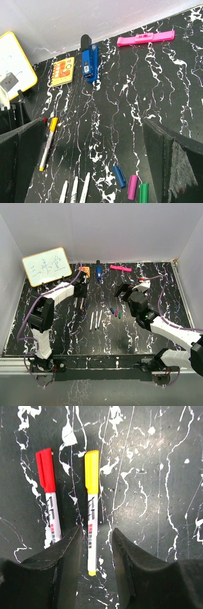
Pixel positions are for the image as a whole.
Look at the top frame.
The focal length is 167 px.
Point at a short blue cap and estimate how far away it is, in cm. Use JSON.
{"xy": [119, 177], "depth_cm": 31.7}
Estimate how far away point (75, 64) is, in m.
0.555
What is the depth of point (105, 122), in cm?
40.0
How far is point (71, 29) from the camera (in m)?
0.556
